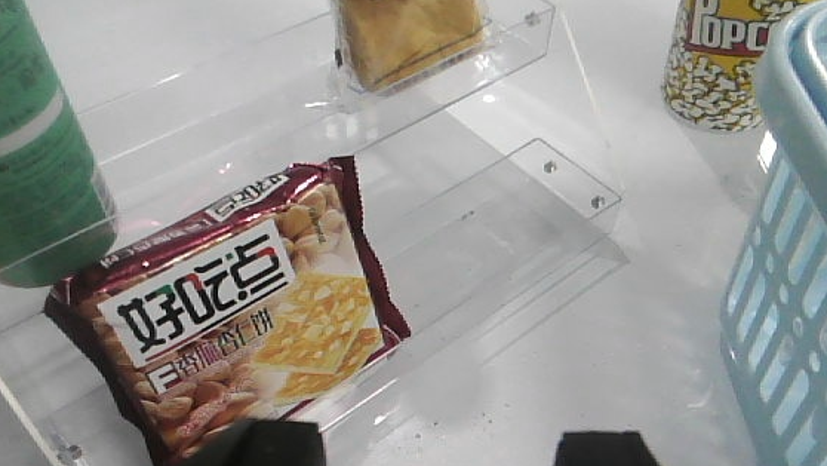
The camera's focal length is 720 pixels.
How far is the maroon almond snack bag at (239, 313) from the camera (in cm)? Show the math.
Real size ≈ 13.6 cm
Edges: (106, 381), (369, 249)
Size in the image = √((369 - 106)² + (381 - 249)²) = 294 px
Depth = focal length · real size / size in the image = 720 · 13.6 / 294 = 33.3 cm
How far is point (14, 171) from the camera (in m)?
0.28
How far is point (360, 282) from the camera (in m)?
0.37
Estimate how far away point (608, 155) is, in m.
0.54
